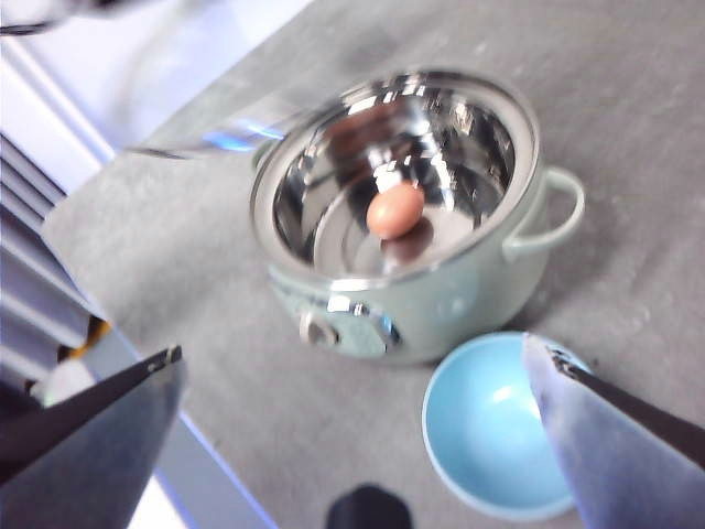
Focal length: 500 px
Prompt: how far is it the egg @ (393, 208) to the surface at (393, 428)
Reply in plain English.
Response: I'd say 18.6 cm.

Prompt: What depth would a depth sensor at the camera report for the open steamer @ (441, 299)? Reply in plain English.
Response: Estimated at 35.1 cm.

Prompt: camera to the egg @ (393, 208) distance pls
Reply in plain English.
Response: Roughly 43.7 cm.

Prompt: Is the camera more than 20 cm away from the surface at (393, 428)?
Response: yes

Prompt: Determine the distance from the open steamer @ (441, 299) to the surface at (590, 484). Reply in plain English.
Response: Around 24.6 cm.

